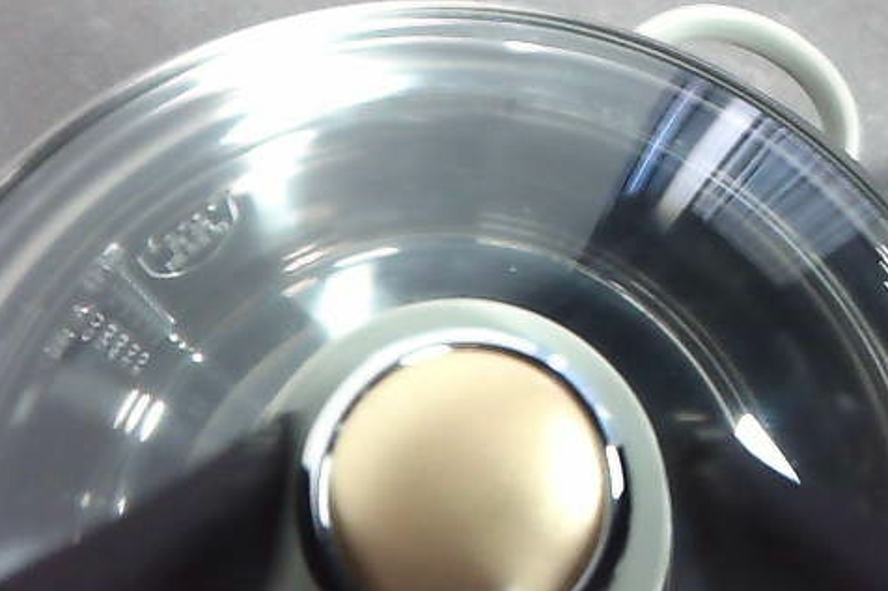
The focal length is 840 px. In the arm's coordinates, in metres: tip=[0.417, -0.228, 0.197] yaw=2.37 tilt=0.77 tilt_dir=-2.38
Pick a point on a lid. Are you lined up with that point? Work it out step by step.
Lid: pixel (342, 200)
Going straight down, the gripper lands at: (485, 436)
Offset right in the picture ≈ -0.036 m
Offset up in the picture ≈ 0.078 m
Picture right, in the arm's axes = (cos(yaw), sin(yaw)) = (cos(2.37), sin(2.37)) = (-0.717, 0.697)
Picture up, in the arm's axes = (-sin(yaw), cos(yaw)) = (-0.697, -0.717)
Move = offset right * picture right + offset up * picture up = -0.036 * (-0.717, 0.697) + 0.078 * (-0.697, -0.717) = (-0.029, -0.081) m
New position = tip + move = (0.417, -0.228) + (-0.029, -0.081) = (0.388, -0.309) m
Length of the move = sqrt((-0.029)^2 + (-0.081)^2) = 0.086 m
Lined up (within 0.02 m)? 0.086 >= 0.02, so no
